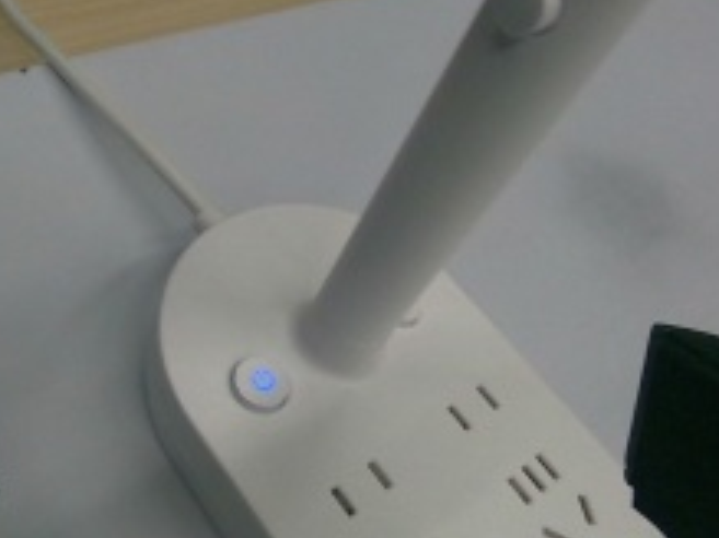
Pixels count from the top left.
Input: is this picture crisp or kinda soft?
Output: kinda soft and a bit blurry
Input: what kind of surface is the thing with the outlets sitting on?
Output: a plain white tabletop
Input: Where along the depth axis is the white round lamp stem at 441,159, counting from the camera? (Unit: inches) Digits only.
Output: 5
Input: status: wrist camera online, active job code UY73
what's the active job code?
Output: UY73
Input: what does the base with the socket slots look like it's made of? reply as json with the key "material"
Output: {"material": "plastic"}
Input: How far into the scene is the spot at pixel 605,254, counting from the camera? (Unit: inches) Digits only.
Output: 12
